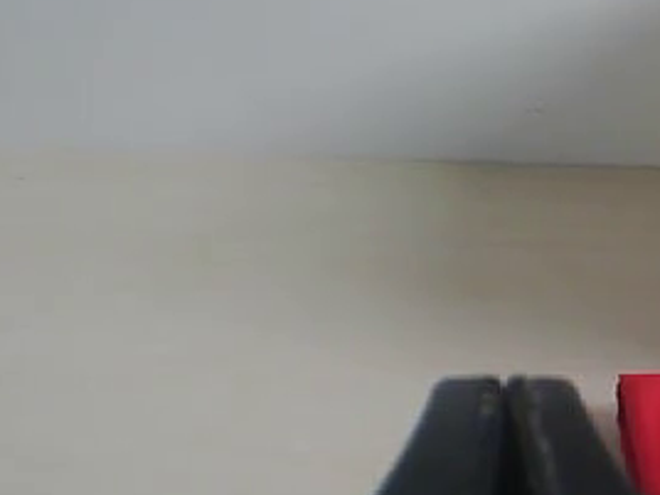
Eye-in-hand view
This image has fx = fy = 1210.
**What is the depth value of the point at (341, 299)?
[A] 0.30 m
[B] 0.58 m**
B

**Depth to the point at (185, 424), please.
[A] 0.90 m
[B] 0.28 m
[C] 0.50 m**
C

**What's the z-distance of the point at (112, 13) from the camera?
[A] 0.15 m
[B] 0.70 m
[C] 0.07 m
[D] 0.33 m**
B

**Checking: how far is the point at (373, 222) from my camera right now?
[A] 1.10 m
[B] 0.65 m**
B

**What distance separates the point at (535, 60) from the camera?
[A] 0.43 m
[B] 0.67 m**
B

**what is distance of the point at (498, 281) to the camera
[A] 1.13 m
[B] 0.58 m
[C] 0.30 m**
B

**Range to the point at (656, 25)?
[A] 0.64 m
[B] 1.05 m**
A

